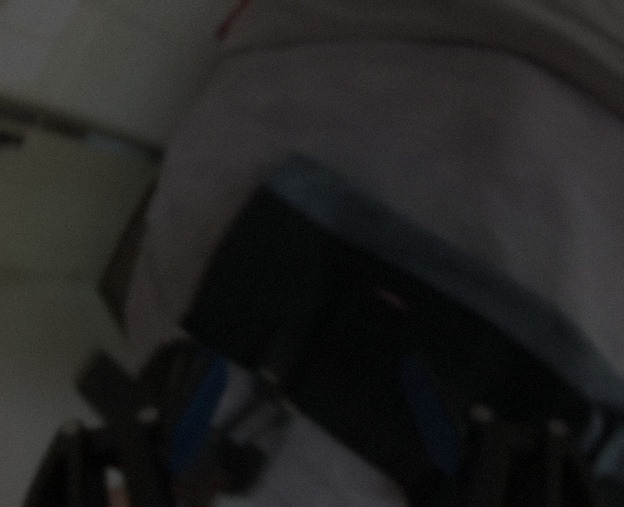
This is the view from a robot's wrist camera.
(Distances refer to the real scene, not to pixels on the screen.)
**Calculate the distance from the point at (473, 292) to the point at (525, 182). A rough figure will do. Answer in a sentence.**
The vector from the point at (473, 292) to the point at (525, 182) has a length of 10 cm.

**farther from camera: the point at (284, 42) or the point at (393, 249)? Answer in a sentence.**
For the point at (284, 42) versus the point at (393, 249), the deeper object is the point at (284, 42).

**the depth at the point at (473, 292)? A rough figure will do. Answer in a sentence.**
Along the camera's viewing axis, the point at (473, 292) is 21 cm out.

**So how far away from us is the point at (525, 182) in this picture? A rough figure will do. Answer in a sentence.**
Measured from the camera, the point at (525, 182) is 19 cm away.

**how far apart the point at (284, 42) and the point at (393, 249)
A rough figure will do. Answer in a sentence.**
The real-world distance between the point at (284, 42) and the point at (393, 249) is approximately 30 cm.

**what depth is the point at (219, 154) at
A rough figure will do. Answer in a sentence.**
The camera is separated from the point at (219, 154) by 34 cm.

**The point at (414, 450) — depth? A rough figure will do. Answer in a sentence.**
Along the camera's viewing axis, the point at (414, 450) is 18 cm out.

